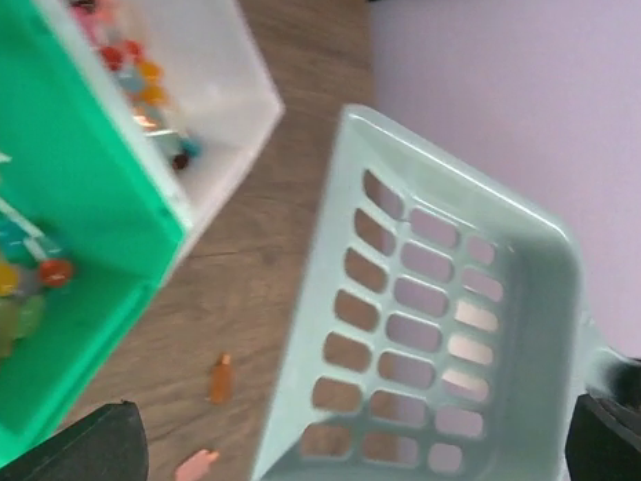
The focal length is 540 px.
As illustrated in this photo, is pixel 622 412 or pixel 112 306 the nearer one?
pixel 622 412

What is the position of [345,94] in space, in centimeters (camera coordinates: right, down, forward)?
(2.9, -16.5, 60.8)

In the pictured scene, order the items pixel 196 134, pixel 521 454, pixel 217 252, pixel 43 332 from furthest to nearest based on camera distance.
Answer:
pixel 217 252, pixel 196 134, pixel 43 332, pixel 521 454

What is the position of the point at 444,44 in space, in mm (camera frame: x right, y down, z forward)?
(160, -252, 683)

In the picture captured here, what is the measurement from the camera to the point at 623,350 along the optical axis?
2.005 feet

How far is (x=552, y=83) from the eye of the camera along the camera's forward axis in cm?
62.6

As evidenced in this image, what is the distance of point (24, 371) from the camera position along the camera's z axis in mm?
249

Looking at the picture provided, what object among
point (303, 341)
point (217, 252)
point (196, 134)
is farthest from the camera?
point (217, 252)

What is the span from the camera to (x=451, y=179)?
0.143m

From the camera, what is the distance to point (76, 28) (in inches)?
8.51

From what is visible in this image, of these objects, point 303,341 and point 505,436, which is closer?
point 303,341

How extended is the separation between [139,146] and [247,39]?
0.117 m

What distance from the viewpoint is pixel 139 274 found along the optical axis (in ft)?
0.931

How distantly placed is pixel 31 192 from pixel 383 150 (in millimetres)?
204

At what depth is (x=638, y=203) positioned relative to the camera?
59.2cm

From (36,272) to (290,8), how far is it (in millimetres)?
353

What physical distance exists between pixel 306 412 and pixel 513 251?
8.8 cm

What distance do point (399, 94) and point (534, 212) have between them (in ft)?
1.948

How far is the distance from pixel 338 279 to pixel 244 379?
1.062 feet

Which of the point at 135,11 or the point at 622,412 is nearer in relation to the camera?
the point at 622,412

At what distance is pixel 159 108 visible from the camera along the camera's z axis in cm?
34.6

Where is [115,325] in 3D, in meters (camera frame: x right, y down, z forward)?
(-0.099, 0.041, 0.269)

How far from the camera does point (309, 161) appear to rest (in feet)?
1.746
